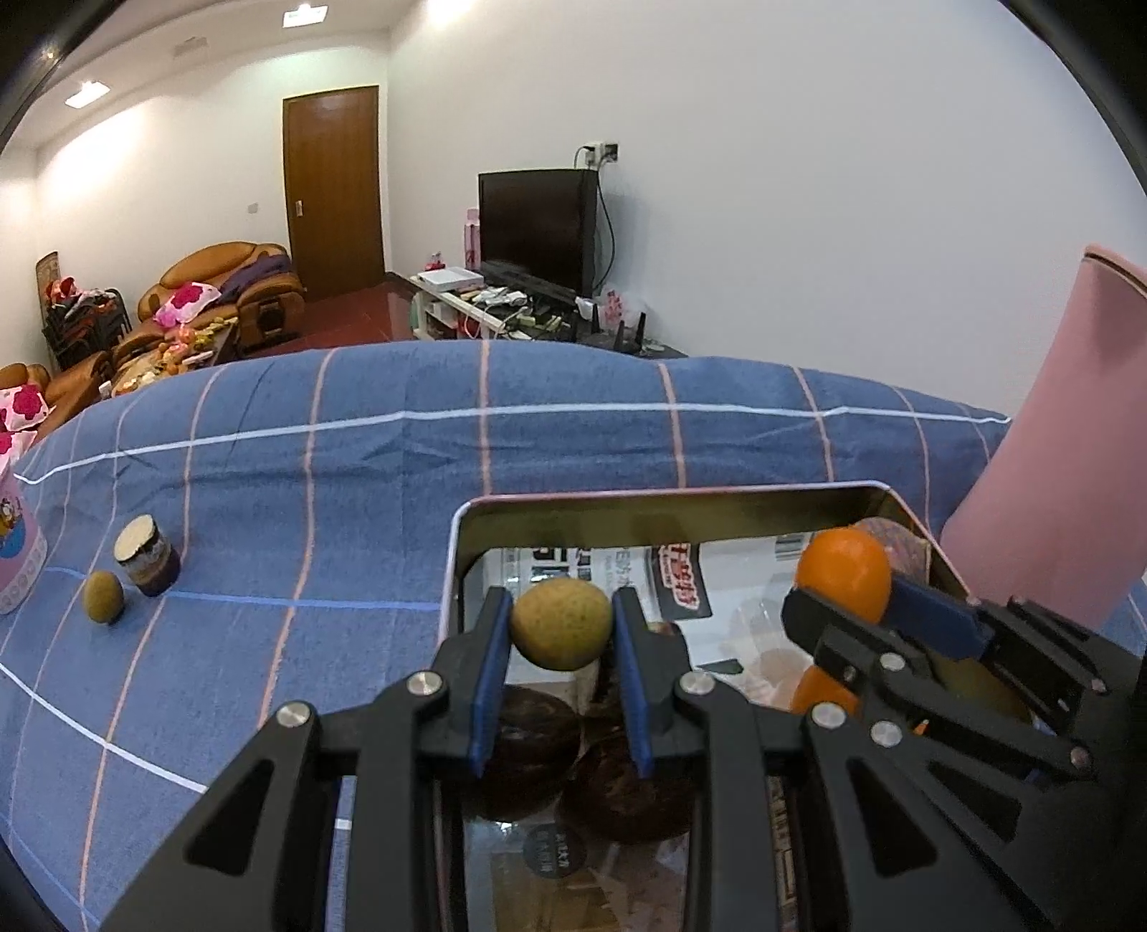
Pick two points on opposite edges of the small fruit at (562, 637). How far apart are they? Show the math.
Physical size ≈ 2.4 cm
Endpoints: (562, 577), (562, 671)
Size in pixels = 671 − 577 = 94 px
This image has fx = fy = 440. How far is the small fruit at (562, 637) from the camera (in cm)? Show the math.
Depth = focal length × physical size ÷ size in pixels = 440 × 2.4 ÷ 94 = 11.2 cm
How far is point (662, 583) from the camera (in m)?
0.178
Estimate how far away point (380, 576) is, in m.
0.178
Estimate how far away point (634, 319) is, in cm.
123.7
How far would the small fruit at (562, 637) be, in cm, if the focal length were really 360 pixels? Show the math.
Depth = focal length × physical size ÷ size in pixels = 360 × 2.4 ÷ 94 = 9.2 cm
